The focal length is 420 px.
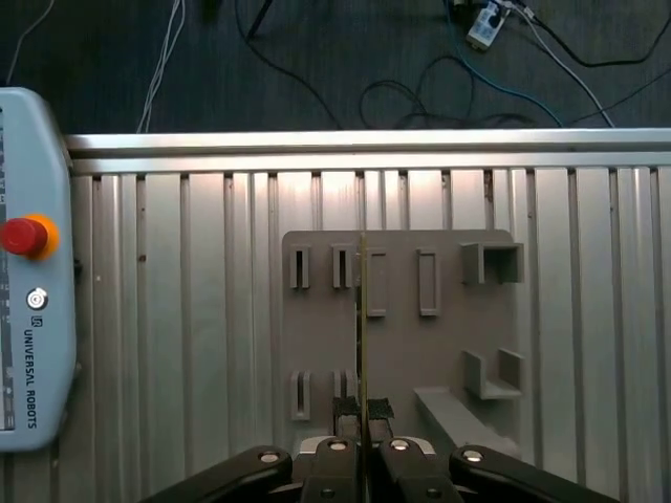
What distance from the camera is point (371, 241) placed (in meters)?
0.370

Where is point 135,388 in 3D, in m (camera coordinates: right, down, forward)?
(-0.177, 0.117, 0.369)

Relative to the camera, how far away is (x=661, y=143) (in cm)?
38.7

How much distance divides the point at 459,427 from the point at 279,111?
112.9 cm

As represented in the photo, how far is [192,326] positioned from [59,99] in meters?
1.226

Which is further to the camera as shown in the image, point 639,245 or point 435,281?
point 639,245

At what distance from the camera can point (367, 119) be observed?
124.0 cm

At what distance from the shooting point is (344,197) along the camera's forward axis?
380 millimetres

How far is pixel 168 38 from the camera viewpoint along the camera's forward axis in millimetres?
1232

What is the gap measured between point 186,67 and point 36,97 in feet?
3.326

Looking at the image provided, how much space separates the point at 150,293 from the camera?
14.67 inches

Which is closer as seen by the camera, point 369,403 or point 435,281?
point 369,403

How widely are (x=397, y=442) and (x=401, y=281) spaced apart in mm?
262

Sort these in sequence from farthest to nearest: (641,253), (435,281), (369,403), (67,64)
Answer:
(67,64), (641,253), (435,281), (369,403)

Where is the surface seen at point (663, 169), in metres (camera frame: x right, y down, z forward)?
(0.311, -0.083, 0.387)

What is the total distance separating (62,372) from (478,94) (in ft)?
4.188

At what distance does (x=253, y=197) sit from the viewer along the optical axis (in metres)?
0.380

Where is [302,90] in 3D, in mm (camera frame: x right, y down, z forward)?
(-93, -498, 1234)

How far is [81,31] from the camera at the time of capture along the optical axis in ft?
4.054

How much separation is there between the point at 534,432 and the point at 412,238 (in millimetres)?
211

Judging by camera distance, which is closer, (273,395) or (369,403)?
(369,403)

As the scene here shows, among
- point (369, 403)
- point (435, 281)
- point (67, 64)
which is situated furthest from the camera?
point (67, 64)

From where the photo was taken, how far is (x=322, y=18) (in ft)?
4.054
